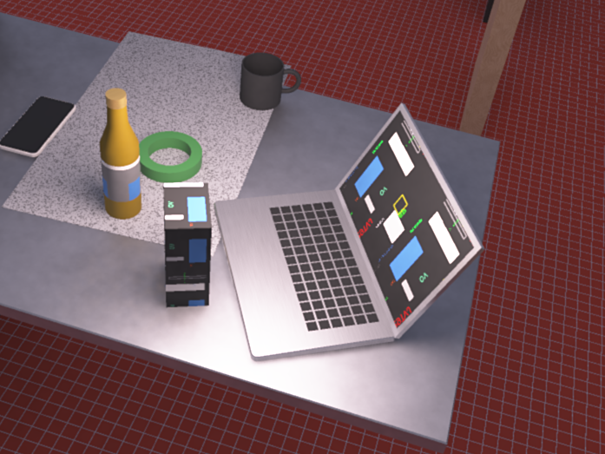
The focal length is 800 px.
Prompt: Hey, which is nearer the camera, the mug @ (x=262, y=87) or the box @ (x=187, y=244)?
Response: The box

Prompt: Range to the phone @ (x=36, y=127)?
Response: 4.7 ft

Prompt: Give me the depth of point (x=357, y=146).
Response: 5.0 ft

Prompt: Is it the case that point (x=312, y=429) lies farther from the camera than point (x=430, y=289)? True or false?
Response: True

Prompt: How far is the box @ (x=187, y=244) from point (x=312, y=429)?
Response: 3.5 ft

